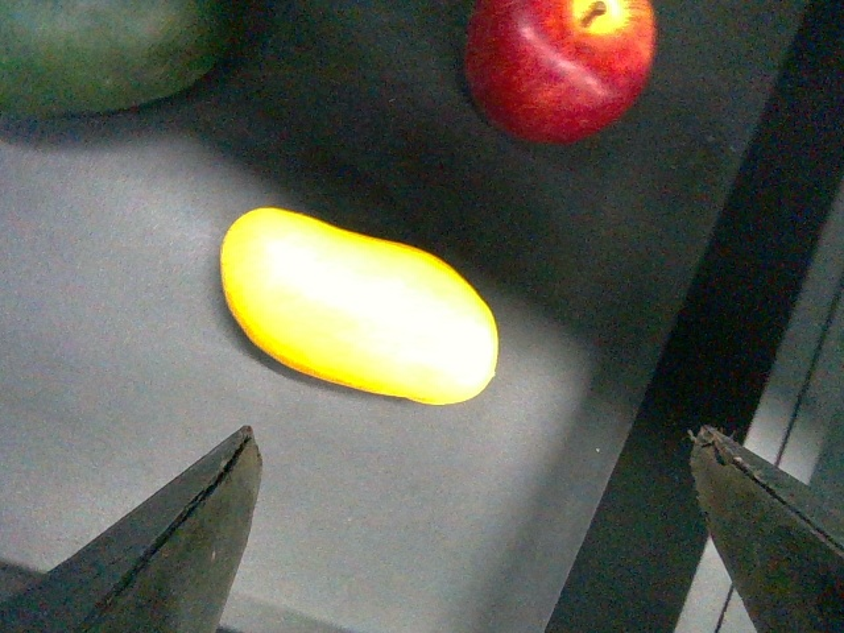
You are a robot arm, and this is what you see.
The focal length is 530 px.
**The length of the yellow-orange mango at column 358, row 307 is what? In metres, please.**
0.113

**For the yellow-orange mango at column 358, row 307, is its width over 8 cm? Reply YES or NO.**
NO

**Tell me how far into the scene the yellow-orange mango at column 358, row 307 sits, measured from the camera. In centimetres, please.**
19.4

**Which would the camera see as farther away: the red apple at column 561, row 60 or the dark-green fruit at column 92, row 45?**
red apple

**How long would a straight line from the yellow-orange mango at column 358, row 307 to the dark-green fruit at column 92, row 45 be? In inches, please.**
4.8

